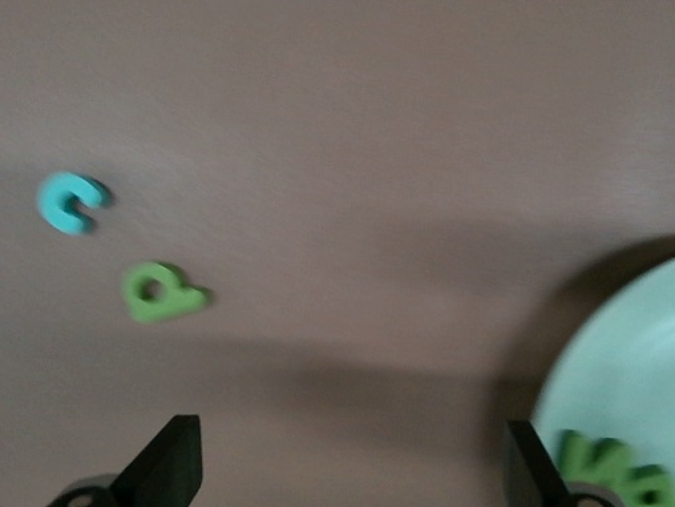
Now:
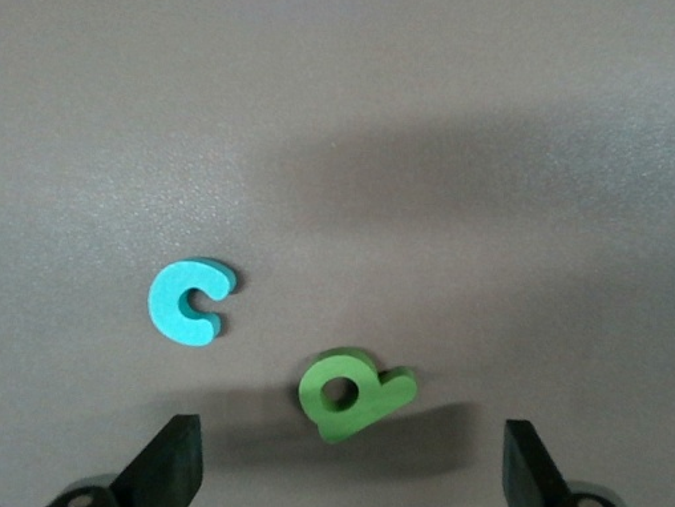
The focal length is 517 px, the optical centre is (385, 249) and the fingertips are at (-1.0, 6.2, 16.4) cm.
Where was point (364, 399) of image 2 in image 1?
[167, 299]
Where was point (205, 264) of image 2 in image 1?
[85, 180]
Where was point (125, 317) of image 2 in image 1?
[22, 199]
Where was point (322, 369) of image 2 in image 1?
[142, 270]
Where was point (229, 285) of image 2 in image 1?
[99, 199]
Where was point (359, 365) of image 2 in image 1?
[170, 274]
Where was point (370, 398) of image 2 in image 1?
[171, 299]
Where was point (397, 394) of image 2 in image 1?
[192, 302]
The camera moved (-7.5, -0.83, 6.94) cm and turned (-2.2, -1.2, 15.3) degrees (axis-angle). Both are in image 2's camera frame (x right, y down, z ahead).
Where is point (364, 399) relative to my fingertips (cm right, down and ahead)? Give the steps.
Same point in image 1: (167, 299)
Lens distortion: small
Without the rotation = (167, 299) rotated by (2.2, 1.2, -15.3) degrees = (199, 332)
Shift in x = 199 - 364 = -165 px
Pixels from centre = 199 - 385 = -186 px
Depth = (focal length · move right - pixels from centre · move ahead) / shift = (517 · (-7.5) - (-186) · 6.94) / (-165) = (-3877.5 - (-1290.84)) / (-165) = -2586.66 / (-165) = 15.7 cm
Right of the camera = (x - centre x) · depth / focal length = (364 - 385) · 15.7 / 517 = -0.6 cm
Down from the camera = (y - centre y) · depth / focal length = (399 - 249) · 15.7 / 517 = 4.6 cm
Offset = (right, down, depth) - fingertips = (-0.6, 4.6, 15.7) - (-1.0, 6.2, 16.4) = (0.4, -1.6, -0.7) cm
Between the fingers? maybe
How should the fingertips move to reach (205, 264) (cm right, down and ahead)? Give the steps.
Same point in image 1: (85, 180)
Lens distortion: small
Without the rotation = (85, 180) rotated by (2.2, 1.2, -15.3) degrees = (88, 241)
Shift in x = 88 - 205 = -117 px
Pixels from centre = 88 - 385 = -297 px
Depth = (focal length · move right - pixels from centre · move ahead) / shift = (517 · (-7.5) - (-297) · 6.94) / (-117) = (-3877.5 - (-2061.18)) / (-117) = -1816.32 / (-117) = 15.5 cm
Right of the camera = (x - centre x) · depth / focal length = (205 - 385) · 15.5 / 517 = -5.4 cm
Down from the camera = (y - centre y) · depth / focal length = (264 - 249) · 15.5 / 517 = 0.4 cm
Offset = (right, down, depth) - fingertips = (-5.4, 0.4, 15.5) - (-1.0, 6.2, 16.4) = (-4.4, -5.8, -0.9) cm
Between the fingers? no
